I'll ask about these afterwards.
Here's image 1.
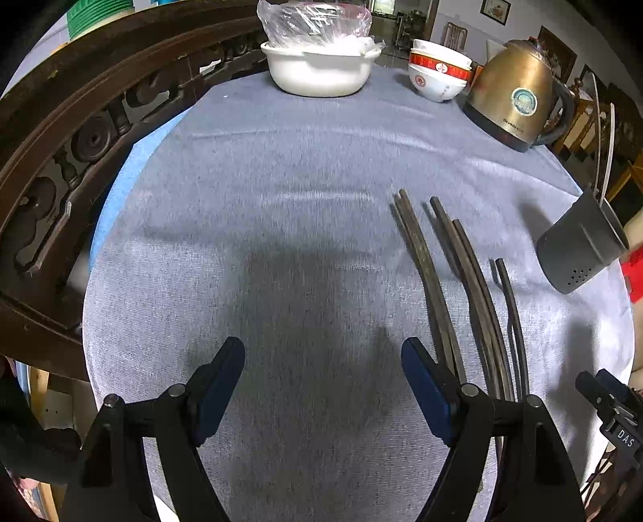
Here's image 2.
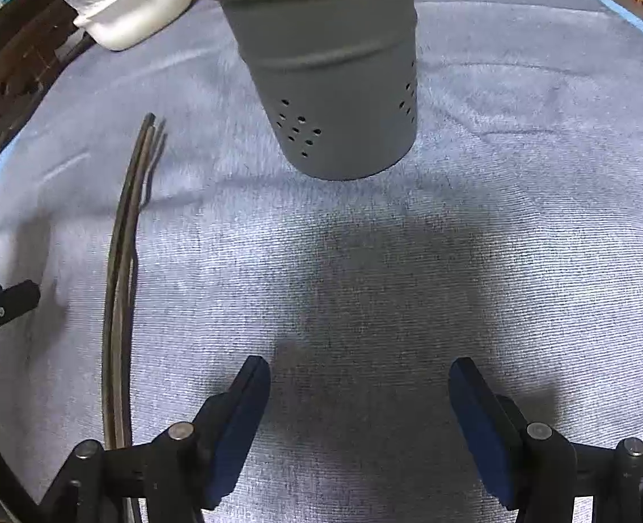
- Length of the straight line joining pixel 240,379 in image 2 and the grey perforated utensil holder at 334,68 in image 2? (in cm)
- approx. 10.7 centimetres
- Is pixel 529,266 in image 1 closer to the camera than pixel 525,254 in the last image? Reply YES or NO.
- NO
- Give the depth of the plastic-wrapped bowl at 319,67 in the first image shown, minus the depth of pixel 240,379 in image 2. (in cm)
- 13.9 centimetres
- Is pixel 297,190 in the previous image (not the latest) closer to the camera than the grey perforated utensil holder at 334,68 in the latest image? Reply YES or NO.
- NO
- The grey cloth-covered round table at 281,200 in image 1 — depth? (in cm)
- approx. 19.1 centimetres
